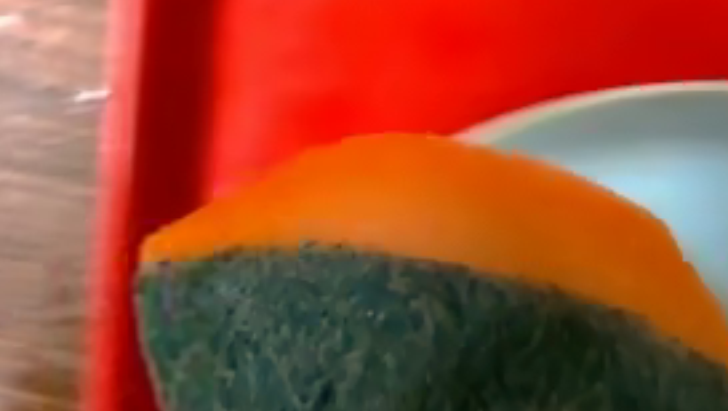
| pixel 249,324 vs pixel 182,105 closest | Pixel 249,324. |
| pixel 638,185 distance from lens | 5.9 inches. |
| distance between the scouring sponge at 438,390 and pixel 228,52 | 3.9 inches. |
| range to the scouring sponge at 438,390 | 2.8 inches. |
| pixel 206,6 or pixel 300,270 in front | Pixel 300,270. |
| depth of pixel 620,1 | 6.0 inches. |
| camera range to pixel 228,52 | 6.1 inches. |
